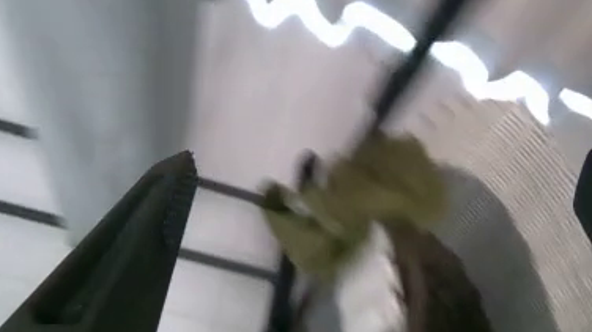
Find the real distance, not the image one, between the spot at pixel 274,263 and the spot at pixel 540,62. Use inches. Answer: 30.8 in
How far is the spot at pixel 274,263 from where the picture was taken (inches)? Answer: 36.2 in
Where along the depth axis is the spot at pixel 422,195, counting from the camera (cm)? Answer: 44.8 cm
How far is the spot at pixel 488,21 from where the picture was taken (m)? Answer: 1.126 m
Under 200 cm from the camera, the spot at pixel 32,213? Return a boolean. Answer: True
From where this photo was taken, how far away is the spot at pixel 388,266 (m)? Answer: 0.475 m
